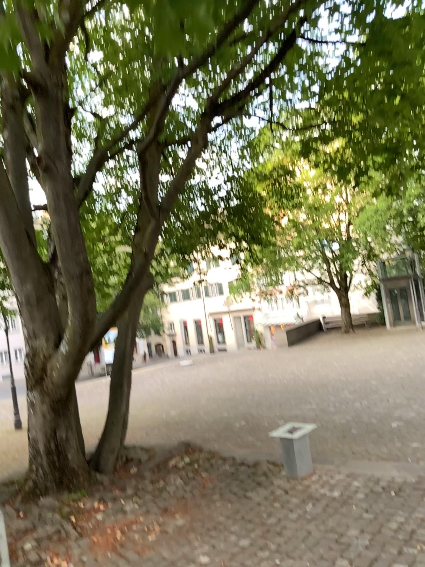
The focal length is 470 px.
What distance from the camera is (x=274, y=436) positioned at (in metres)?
4.32

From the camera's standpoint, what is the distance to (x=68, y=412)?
4.51 meters

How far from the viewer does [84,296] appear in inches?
152

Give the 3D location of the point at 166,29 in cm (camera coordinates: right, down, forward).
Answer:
(-13, -68, 127)

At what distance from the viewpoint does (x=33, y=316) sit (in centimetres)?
430

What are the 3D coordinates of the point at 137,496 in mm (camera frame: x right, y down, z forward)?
(-678, 1907, 4203)

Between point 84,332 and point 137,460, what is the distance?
5.67ft

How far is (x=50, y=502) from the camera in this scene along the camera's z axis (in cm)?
418

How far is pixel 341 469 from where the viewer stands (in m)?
4.20

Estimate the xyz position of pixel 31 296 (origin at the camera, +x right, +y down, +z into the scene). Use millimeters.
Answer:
(-1647, 135, 4262)

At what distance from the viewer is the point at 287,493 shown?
385 centimetres

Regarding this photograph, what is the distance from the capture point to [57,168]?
11.6ft

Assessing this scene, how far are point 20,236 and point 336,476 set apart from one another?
349 cm

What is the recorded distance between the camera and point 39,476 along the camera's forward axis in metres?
4.45

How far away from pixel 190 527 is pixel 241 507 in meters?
0.43
